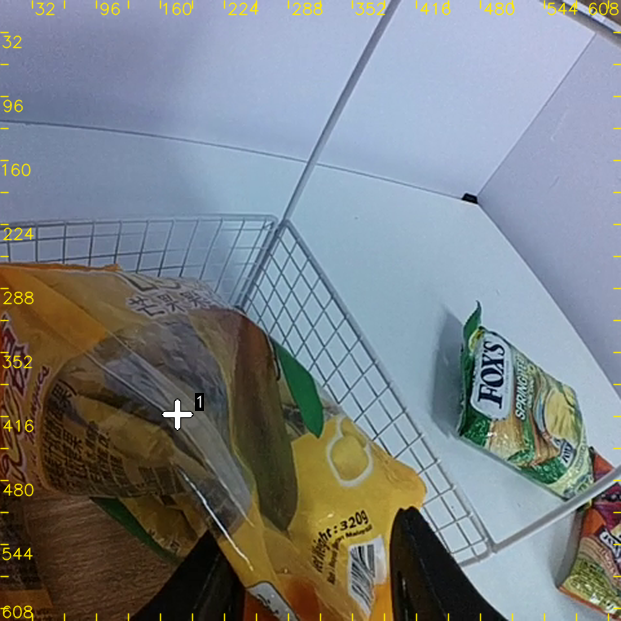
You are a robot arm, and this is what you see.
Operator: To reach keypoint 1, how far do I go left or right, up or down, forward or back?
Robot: left by 1.2 inches, up by 1.0 inches, forward by 0.4 inches
